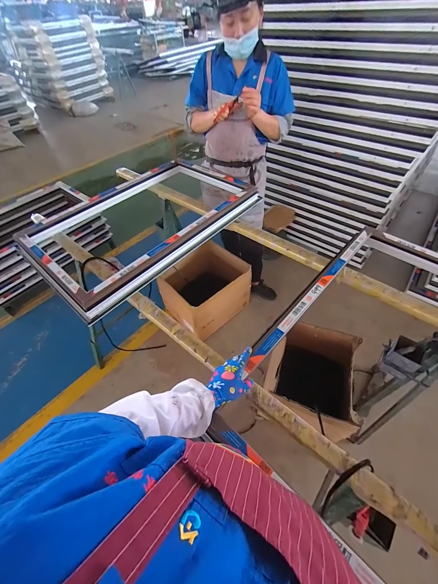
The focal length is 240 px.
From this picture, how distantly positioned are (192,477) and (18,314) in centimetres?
243.5

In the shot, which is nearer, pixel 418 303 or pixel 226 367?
pixel 226 367

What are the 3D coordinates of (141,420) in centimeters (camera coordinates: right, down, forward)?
(-10.9, 18.1, 34.4)

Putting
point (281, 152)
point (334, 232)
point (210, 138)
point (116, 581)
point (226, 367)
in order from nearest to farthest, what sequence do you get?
1. point (116, 581)
2. point (226, 367)
3. point (210, 138)
4. point (281, 152)
5. point (334, 232)

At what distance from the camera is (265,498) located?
0.793 ft

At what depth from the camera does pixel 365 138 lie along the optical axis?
5.061 ft

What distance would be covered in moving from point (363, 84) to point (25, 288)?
2670 mm

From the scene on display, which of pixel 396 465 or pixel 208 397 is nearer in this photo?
pixel 208 397

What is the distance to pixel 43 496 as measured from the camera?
15.6cm

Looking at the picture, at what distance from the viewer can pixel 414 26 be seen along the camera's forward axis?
110.7 centimetres

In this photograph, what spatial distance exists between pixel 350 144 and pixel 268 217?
71.4 centimetres

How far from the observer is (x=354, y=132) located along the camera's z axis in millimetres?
1555

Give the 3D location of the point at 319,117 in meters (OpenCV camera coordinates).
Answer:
(0.645, -1.112, 1.565)

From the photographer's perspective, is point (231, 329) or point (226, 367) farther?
point (231, 329)

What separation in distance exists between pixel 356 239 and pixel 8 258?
223.1 cm

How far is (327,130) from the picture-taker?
160.5 cm

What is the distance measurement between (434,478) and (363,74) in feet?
6.825

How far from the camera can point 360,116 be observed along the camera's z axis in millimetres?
1480

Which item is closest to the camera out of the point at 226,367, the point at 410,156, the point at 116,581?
the point at 116,581

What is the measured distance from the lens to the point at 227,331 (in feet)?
5.791

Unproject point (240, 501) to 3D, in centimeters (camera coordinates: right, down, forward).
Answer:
(2.0, 19.0, 22.2)

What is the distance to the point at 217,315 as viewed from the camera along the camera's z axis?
5.331 feet

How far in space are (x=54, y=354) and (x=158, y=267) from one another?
4.737 feet
